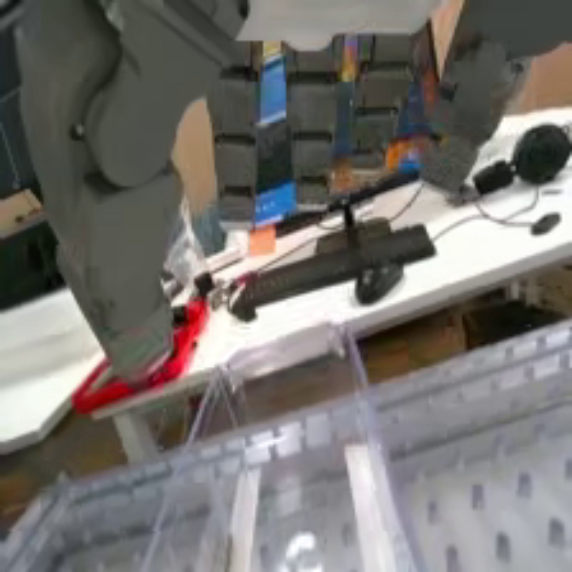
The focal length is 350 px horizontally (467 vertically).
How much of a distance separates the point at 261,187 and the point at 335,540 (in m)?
0.834

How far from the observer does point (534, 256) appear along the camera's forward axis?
22.09 inches

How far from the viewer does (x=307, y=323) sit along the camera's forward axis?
63.2 cm

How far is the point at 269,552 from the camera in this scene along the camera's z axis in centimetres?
20.6

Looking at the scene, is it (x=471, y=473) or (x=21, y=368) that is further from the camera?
(x=21, y=368)

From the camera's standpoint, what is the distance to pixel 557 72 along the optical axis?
228.6cm

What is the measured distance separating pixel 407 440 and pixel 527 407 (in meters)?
0.080

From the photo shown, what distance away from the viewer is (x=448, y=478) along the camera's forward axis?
0.206 meters

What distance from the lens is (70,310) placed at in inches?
33.98

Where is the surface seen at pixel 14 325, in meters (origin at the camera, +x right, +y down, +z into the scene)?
(-0.711, 0.079, 0.895)

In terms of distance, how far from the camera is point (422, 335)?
1.870 metres

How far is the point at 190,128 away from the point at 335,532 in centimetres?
266.7

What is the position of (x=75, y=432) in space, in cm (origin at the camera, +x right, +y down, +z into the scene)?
(-41.9, 21.8, 67.8)

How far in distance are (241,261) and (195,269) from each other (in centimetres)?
23.2

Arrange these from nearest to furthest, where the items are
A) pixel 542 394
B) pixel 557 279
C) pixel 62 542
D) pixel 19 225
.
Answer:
pixel 542 394
pixel 62 542
pixel 19 225
pixel 557 279

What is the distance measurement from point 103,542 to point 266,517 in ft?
0.462

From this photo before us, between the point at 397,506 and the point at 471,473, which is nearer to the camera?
the point at 397,506

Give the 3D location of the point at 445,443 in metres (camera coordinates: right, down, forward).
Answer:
(0.102, 0.078, 0.228)

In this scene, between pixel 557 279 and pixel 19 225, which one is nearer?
pixel 19 225

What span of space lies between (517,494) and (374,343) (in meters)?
1.852

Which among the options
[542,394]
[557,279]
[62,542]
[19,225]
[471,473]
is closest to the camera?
[471,473]

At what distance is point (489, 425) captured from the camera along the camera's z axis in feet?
0.748

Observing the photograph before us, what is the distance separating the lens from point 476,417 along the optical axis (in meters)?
0.236
